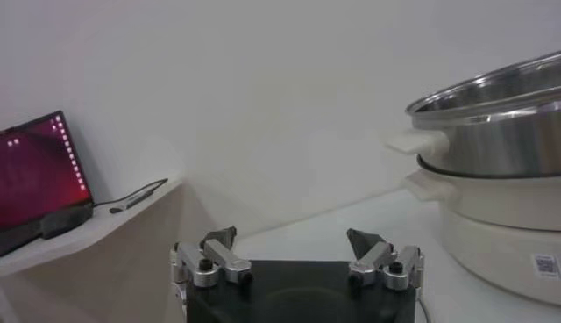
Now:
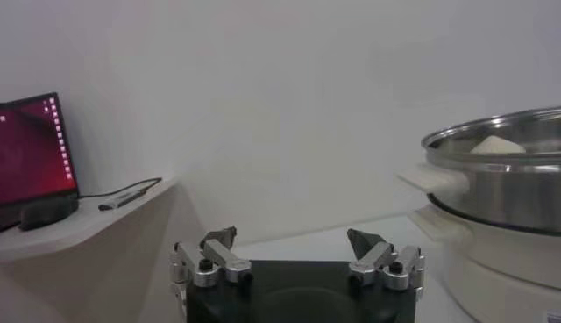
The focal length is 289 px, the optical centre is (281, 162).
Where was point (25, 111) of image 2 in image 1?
[36, 132]
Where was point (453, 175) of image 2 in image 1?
[434, 134]
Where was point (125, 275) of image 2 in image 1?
[147, 275]
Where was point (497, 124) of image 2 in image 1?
[481, 83]
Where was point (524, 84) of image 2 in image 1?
[514, 41]
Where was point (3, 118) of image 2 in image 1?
[17, 141]
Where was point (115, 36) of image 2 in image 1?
[107, 49]
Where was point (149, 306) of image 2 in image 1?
[173, 303]
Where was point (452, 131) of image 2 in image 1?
[437, 96]
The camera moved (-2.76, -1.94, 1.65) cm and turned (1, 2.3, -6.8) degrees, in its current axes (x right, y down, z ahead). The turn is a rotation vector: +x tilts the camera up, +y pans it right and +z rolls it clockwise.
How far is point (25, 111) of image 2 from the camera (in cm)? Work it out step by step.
Match in image 1: (36, 132)
Lens distortion: small
Corrected for the turn = (36, 132) rotated by (-1, -2.3, 6.8) degrees = (21, 106)
Shift in y = 106 - 111 = -5 px, too small to triangulate
Estimated depth ~ 68.4 cm
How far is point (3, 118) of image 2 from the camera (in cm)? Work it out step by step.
Match in image 1: (17, 141)
Lens distortion: small
Corrected for the turn = (17, 141) rotated by (-1, -2.3, 6.8) degrees = (0, 112)
Shift in y = 112 - 118 = -6 px, too small to triangulate
Estimated depth ~ 68.7 cm
